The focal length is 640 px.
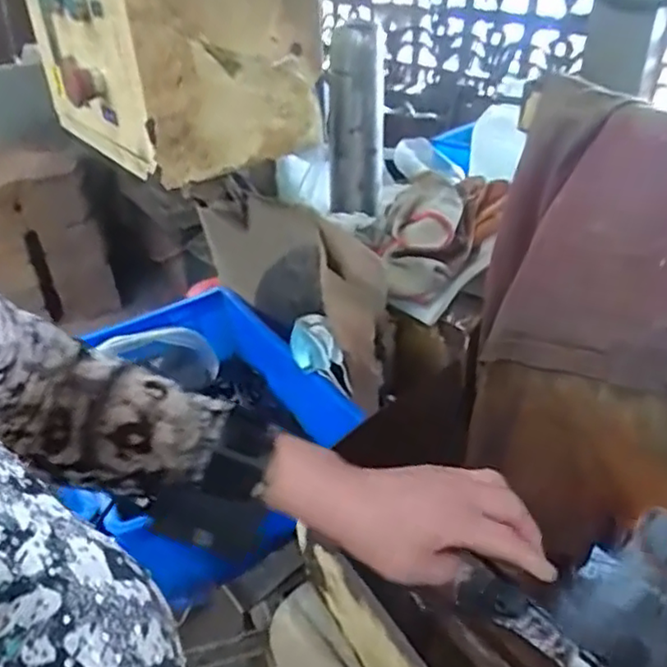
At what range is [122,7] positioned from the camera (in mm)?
521

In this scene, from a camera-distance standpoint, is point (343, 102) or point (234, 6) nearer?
point (234, 6)

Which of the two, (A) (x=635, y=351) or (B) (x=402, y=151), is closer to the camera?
(A) (x=635, y=351)

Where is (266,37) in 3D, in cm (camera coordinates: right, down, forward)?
(-6.4, -28.4, 61.1)

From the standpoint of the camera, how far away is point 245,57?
23.88 inches

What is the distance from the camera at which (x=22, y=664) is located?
0.566 ft

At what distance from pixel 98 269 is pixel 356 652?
189.4 cm

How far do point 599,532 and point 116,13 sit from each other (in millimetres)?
626

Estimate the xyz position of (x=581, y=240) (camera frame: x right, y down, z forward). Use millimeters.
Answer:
(209, -79, 543)

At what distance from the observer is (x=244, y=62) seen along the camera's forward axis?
0.610 m

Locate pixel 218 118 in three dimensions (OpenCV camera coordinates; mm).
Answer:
(-109, -203, 601)

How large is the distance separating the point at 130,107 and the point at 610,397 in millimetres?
491

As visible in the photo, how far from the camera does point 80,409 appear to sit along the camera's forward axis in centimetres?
38.3

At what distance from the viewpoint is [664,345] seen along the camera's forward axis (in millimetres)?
497

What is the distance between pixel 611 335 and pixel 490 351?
4.24 inches

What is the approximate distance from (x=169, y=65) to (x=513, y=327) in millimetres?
381

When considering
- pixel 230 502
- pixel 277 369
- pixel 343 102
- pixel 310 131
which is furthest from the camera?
pixel 277 369

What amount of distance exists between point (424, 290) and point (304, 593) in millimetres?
324

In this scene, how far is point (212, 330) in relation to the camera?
97.4 centimetres

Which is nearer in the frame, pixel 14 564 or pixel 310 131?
pixel 14 564

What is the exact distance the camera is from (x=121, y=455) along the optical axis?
39.0cm

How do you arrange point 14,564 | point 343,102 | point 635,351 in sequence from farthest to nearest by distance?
point 343,102 > point 635,351 > point 14,564

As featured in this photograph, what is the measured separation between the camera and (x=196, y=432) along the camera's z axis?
405mm
